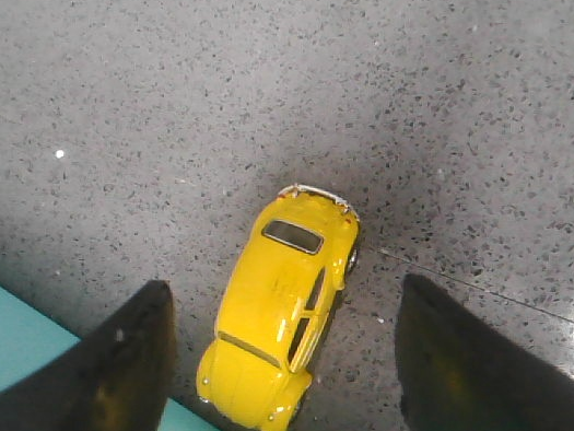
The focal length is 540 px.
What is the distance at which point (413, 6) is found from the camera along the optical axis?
0.856ft

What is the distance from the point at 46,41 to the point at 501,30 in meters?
0.26

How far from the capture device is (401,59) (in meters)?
0.26

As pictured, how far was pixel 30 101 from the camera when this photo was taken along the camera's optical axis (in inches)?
12.82

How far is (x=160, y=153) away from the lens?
0.960 ft

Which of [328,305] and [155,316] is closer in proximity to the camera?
[155,316]

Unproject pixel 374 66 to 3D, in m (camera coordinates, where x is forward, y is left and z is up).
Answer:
(0.263, -0.043, 0.073)

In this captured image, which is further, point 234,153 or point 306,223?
point 234,153

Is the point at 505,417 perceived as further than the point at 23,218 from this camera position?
No

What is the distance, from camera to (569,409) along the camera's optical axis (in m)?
0.07

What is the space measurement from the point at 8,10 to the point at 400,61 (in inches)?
10.04

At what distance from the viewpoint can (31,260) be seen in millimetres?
309

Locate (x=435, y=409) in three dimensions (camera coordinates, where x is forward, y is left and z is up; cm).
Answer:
(9.2, -2.5, -3.2)

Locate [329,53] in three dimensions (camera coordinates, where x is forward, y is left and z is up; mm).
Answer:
(271, -22, 83)

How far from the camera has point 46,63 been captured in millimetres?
326

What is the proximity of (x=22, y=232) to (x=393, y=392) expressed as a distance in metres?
0.22

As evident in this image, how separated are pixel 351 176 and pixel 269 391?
104 mm

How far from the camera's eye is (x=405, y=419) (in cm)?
23.3

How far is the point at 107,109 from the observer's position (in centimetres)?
30.7

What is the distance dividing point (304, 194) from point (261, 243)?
0.121 ft

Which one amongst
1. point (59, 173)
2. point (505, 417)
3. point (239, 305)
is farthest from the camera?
point (59, 173)

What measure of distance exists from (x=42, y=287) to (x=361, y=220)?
0.599 feet

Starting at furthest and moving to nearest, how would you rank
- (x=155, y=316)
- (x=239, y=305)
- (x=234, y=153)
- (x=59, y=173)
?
1. (x=59, y=173)
2. (x=234, y=153)
3. (x=239, y=305)
4. (x=155, y=316)
